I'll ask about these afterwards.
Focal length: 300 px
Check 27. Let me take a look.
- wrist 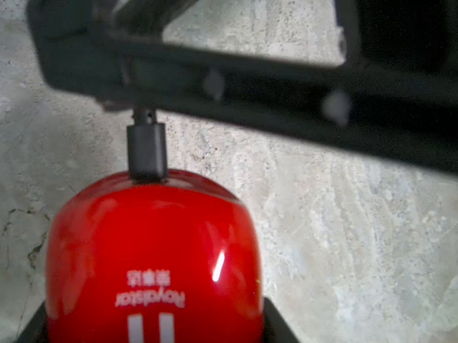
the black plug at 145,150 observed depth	7.6 centimetres
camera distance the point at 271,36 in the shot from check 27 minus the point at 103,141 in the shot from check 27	4.6 centimetres
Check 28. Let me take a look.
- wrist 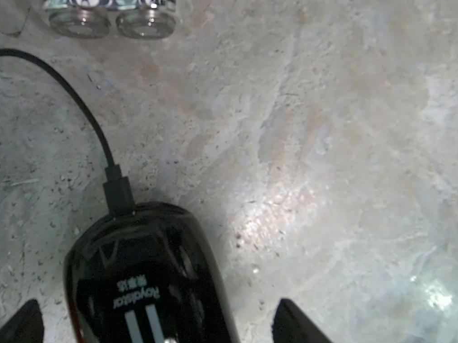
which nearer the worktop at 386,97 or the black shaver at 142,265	The black shaver
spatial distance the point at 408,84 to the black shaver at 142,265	12.8 centimetres
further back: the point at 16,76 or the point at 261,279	The point at 261,279
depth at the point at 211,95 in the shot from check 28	12.5 centimetres
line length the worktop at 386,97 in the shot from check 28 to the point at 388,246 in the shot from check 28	5.9 centimetres
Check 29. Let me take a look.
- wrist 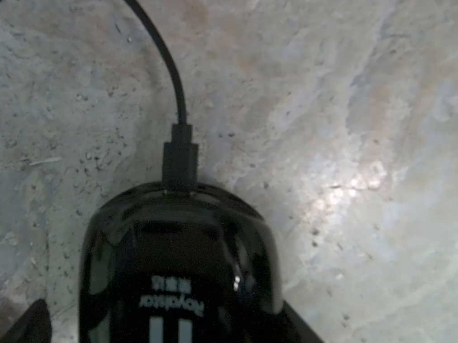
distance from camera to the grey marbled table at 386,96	10.2 centimetres
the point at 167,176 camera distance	8.7 centimetres
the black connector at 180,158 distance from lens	8.7 centimetres
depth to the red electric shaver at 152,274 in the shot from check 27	6.7 centimetres
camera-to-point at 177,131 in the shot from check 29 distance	8.9 centimetres
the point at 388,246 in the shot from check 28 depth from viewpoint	15.2 centimetres
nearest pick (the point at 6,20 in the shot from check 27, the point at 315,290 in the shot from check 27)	The point at 6,20 in the shot from check 27
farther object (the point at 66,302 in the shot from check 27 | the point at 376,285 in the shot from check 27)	The point at 376,285 in the shot from check 27
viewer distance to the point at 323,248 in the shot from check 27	19.5 centimetres
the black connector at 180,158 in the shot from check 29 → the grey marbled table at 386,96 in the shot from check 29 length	6.4 centimetres
